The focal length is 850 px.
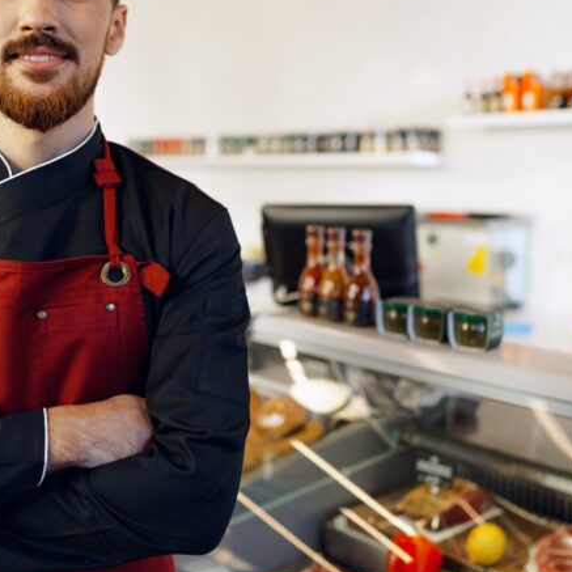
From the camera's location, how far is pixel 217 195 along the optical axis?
5.85 metres

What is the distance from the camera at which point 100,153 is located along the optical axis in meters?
1.44

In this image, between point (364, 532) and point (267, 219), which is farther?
point (267, 219)

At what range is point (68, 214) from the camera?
1.38 metres

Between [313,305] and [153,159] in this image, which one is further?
[153,159]

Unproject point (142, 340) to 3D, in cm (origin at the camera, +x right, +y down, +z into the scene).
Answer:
(-23, 9, 137)

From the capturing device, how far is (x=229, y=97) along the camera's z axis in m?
5.63

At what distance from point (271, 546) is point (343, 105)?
10.6 ft

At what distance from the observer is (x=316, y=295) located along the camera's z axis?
243cm

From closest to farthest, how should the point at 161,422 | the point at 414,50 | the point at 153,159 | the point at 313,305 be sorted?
the point at 161,422 → the point at 313,305 → the point at 414,50 → the point at 153,159

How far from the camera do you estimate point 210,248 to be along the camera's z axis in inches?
53.5

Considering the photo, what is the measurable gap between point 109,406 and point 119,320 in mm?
135

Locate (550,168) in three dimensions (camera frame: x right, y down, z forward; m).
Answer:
(1.26, -0.56, 4.08)

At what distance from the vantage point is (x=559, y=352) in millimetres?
1996

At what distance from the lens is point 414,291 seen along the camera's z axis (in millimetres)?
2481

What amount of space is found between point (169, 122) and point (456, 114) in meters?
2.45

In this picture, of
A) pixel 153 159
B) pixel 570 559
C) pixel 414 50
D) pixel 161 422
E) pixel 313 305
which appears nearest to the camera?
pixel 161 422

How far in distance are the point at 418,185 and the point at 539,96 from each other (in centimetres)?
99

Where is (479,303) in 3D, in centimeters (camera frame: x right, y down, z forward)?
(88, 7, 389)

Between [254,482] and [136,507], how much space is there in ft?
3.69

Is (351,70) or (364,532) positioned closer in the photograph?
(364,532)

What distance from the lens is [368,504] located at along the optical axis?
224 centimetres

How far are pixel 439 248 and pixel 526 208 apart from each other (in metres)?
0.61
